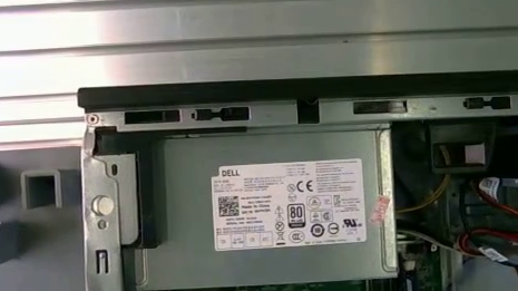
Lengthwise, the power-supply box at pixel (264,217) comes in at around 11.5 cm.
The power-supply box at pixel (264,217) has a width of 7.6 cm.
